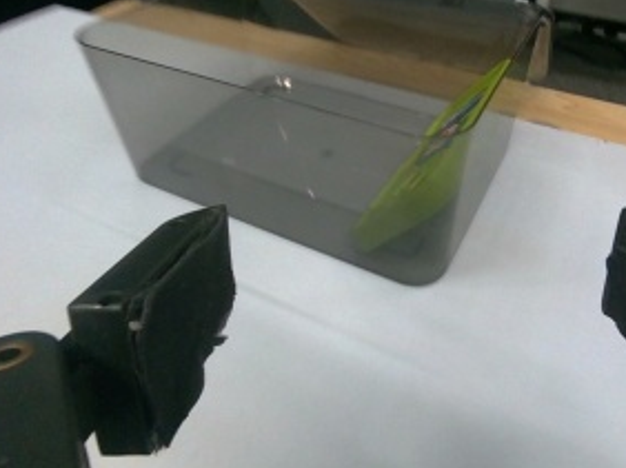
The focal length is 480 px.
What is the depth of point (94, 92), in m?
0.41
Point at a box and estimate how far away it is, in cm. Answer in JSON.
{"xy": [234, 123], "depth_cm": 24.2}
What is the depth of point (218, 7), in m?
0.35
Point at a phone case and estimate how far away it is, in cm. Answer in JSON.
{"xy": [427, 160], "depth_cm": 20.6}
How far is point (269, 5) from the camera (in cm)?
39.0
